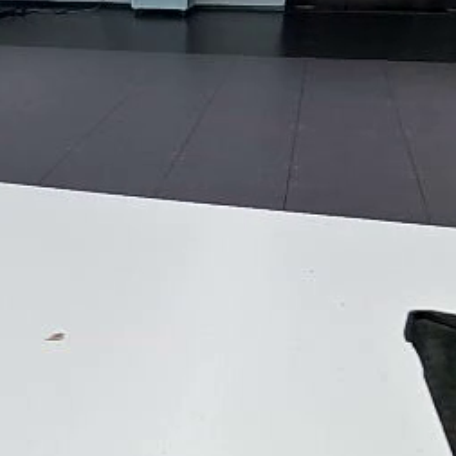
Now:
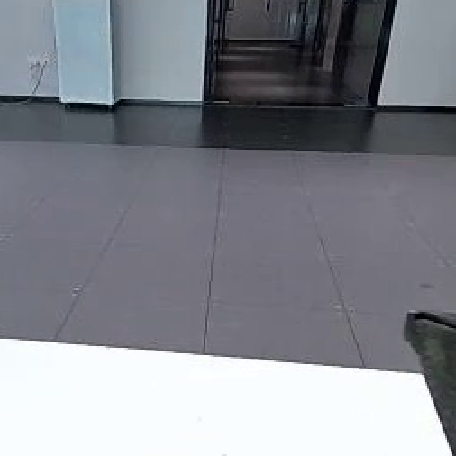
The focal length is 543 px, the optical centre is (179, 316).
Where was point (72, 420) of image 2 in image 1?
[175, 266]
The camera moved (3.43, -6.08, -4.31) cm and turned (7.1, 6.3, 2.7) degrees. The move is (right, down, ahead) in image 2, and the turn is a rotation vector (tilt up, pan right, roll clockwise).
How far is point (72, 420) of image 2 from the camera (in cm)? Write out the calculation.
Same point in image 1: (175, 266)
Lens distortion: small
Corrected for the turn = (175, 266) rotated by (-7.1, -6.3, -2.7) degrees = (114, 335)
Parallax in y = 335 - 420 = -85 px
Pixels from centre = 335 - 316 = 19 px
Depth = (focal length * move down - pixels from centre * move ahead) / parallax = (543 * (-6.08) - 19 * (-4.31)) / (-85) = (-3301.44 - (-81.89)) / (-85) = -3219.55 / (-85) = 37.9 cm
